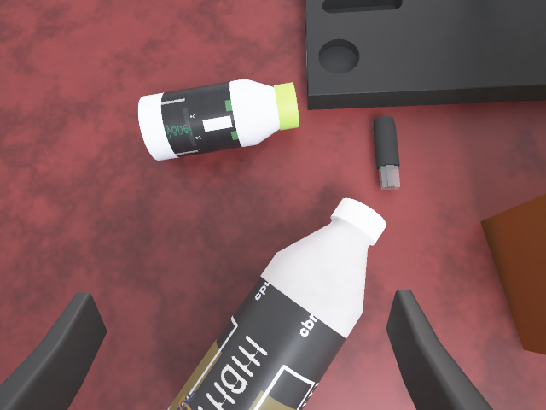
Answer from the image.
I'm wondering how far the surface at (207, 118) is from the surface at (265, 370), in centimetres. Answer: 14.8 centimeters
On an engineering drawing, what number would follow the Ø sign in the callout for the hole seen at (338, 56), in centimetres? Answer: 2.9 centimeters
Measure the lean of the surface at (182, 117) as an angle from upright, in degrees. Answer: 70°
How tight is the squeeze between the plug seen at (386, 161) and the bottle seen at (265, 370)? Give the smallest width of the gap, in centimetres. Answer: 2.8 centimeters
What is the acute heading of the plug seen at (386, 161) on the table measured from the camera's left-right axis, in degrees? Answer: 90°
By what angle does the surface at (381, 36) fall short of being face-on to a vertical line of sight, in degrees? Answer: 0°
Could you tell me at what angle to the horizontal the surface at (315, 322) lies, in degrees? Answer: 18°
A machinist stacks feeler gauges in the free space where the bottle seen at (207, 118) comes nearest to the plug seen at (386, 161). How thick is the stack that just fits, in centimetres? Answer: 5.3 centimeters
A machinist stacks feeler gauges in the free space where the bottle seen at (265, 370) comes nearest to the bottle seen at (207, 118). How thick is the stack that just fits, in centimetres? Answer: 6.1 centimeters
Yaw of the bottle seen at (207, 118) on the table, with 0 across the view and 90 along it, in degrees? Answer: 8°
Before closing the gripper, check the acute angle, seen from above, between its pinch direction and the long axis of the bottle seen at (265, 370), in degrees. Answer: 54°
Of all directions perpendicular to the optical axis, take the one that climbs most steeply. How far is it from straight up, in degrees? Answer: 74°
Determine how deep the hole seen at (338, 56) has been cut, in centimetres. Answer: 0.7 centimeters
